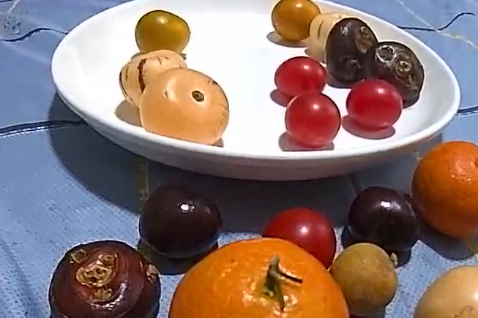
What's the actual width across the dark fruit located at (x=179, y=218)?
3.3 cm
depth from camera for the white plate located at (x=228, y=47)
Estimated at 32.8 cm.
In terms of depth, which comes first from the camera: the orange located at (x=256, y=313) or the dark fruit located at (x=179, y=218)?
The orange is closest.
